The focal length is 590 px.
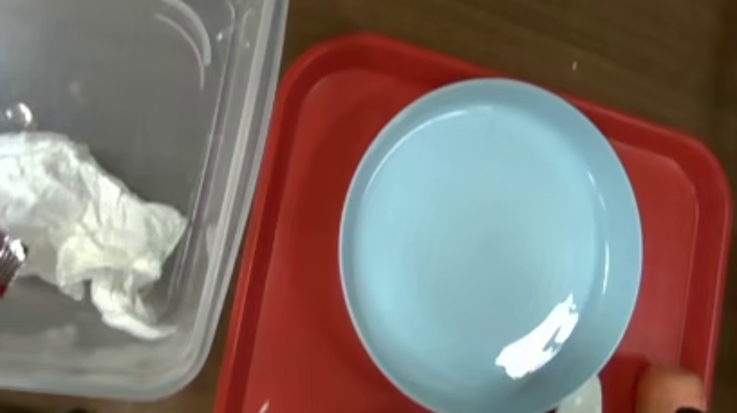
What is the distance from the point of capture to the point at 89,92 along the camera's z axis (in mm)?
276

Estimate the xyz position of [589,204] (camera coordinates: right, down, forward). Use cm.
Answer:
(13.3, -0.1, 34.8)

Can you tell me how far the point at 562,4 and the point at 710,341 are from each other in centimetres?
23.2

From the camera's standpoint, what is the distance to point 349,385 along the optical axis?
0.305m

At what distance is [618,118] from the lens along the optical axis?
354 mm

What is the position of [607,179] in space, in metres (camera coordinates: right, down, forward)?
(0.142, -0.016, 0.343)

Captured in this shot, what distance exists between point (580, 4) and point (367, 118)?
16.2cm

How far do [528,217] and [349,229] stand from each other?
0.110 metres

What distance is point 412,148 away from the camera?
319 mm

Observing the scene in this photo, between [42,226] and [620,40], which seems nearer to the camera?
[42,226]

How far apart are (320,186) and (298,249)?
35 mm

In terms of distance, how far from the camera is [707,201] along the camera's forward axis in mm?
377

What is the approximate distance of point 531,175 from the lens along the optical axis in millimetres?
340

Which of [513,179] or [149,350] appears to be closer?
[149,350]

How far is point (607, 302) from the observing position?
34.0cm

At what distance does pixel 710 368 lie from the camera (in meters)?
0.360

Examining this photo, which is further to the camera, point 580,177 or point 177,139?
point 580,177

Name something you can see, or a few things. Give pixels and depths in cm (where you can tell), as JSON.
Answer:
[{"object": "clear tub", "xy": [259, 103]}, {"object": "crumpled napkin", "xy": [51, 201], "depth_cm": 24.2}, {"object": "red tray", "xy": [288, 376], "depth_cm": 29.6}]
